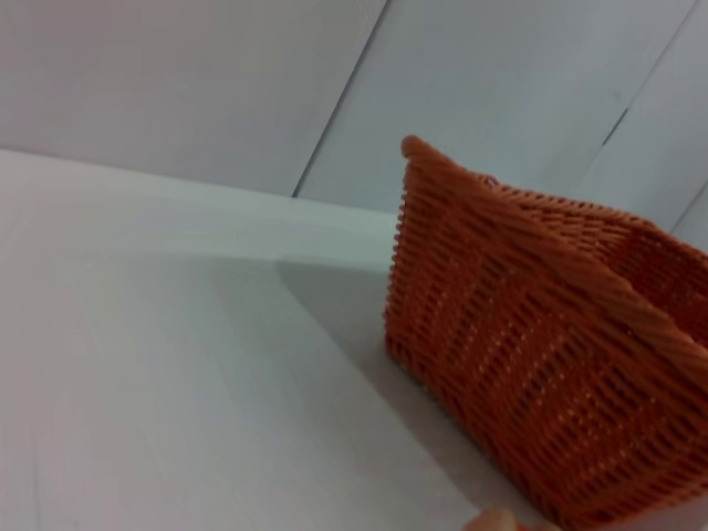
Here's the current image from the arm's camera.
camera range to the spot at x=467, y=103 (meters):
0.50
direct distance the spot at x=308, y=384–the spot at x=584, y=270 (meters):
0.12
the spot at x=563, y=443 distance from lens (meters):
0.25
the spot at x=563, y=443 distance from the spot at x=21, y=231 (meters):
0.23
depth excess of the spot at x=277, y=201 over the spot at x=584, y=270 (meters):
0.22
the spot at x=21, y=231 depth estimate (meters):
0.27
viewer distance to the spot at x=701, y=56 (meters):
0.63
